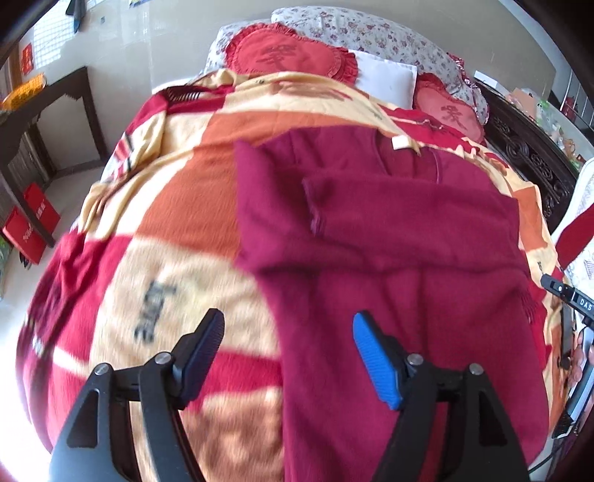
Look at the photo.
**Question:** Estimate depth: the spot at (162, 319). In inches, please.
**Answer:** 5.9 inches.

**Question:** Estimate depth: the spot at (306, 397). In inches, please.
**Answer:** 5.2 inches.

**Question:** Estimate depth: the spot at (220, 407). In inches, please.
**Answer:** 5.1 inches.

